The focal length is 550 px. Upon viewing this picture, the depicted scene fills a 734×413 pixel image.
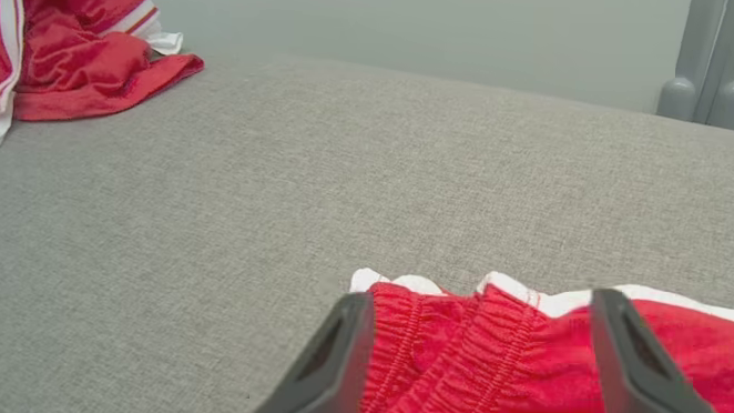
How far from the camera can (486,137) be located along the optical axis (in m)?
0.324

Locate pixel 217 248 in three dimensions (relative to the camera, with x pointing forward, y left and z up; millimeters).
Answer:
(278, 70, -21)

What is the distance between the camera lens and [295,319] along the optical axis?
23.4cm

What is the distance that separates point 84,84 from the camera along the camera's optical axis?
423mm

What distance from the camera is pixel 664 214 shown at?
0.816ft

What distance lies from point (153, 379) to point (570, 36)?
56.8 centimetres

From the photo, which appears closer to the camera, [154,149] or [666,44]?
[154,149]

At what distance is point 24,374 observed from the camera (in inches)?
9.55

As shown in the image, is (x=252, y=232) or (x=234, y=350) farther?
(x=252, y=232)

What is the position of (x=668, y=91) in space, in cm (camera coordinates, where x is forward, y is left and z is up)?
(58.3, -33.7, 13.2)

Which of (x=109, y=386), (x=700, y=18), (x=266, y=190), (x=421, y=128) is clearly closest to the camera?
(x=109, y=386)

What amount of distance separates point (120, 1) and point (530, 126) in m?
0.330

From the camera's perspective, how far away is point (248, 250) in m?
0.273

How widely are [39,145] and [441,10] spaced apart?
46.3 cm

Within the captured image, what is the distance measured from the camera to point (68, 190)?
13.44 inches

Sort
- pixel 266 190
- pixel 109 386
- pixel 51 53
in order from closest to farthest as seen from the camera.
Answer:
pixel 109 386, pixel 266 190, pixel 51 53

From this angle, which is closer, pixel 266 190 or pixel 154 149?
pixel 266 190

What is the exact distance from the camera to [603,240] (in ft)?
0.787

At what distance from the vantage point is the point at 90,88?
41.0 cm

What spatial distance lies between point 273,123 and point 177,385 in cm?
19.0

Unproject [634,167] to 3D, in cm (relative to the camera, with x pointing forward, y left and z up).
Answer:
(28.4, -14.6, 2.2)

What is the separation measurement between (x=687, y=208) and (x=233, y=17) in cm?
73.9

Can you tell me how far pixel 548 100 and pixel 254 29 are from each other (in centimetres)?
57.8
